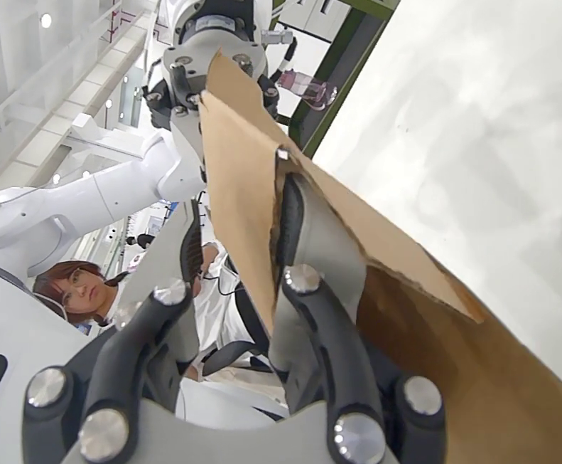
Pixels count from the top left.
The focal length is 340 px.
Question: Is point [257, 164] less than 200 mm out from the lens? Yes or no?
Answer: Yes.

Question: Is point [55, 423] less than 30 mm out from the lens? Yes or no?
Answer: No.

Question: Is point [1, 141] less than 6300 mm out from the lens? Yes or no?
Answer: Yes.

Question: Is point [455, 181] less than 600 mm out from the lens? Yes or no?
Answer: Yes.

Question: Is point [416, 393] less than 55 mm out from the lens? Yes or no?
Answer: No.

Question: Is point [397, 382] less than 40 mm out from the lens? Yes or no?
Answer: No.

